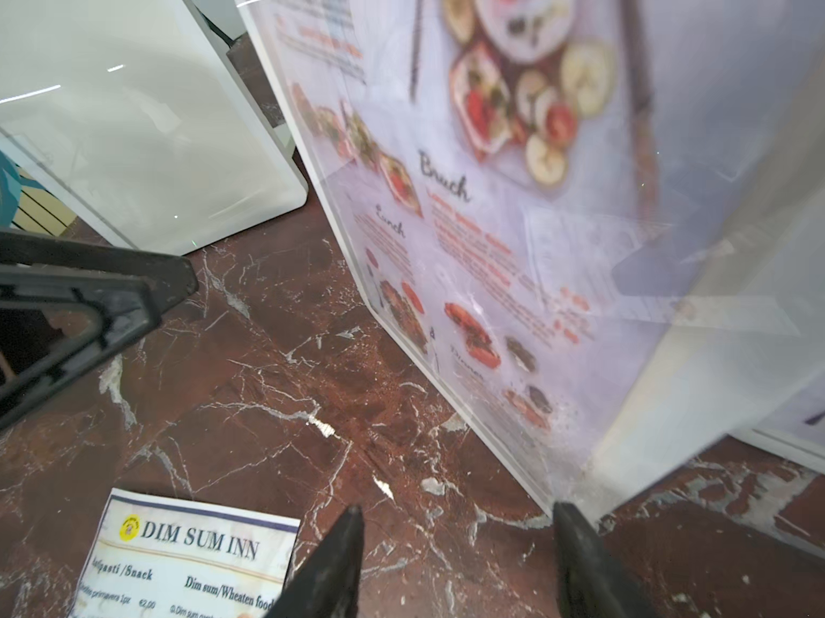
Input: What three-part shift, in the hand's frame, reaches the menu at pixel x=185, y=567 in cm?
Output: left 15.4; down 12.2; forward 5.9
